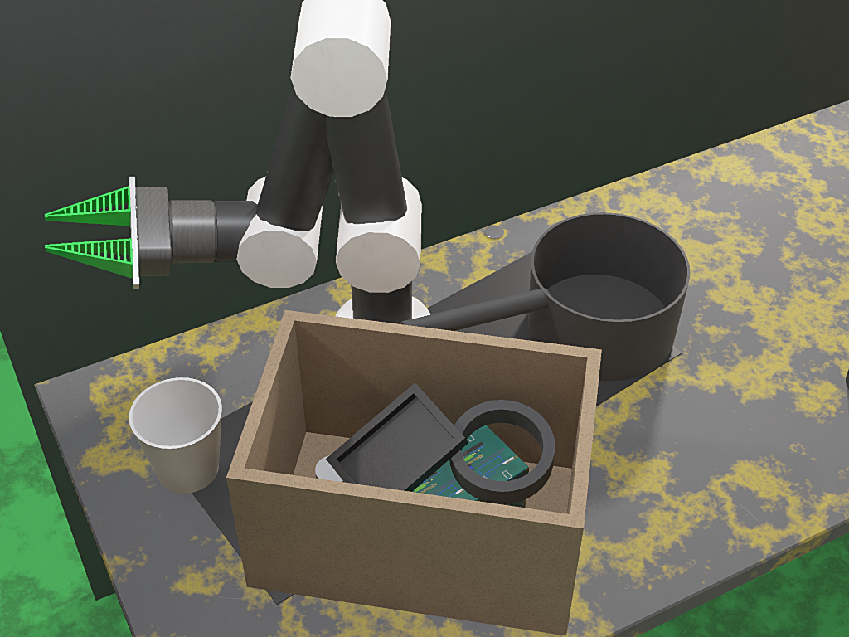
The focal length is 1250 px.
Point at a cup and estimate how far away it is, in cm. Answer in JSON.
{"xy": [178, 424], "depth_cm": 126.6}
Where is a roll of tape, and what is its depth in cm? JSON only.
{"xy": [511, 487], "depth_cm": 111.9}
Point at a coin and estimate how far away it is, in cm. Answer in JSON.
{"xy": [494, 231], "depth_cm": 151.6}
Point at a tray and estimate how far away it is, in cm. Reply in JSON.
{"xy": [399, 444], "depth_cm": 116.0}
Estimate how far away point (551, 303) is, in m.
1.306
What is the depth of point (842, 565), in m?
2.164
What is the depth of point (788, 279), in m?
1.462
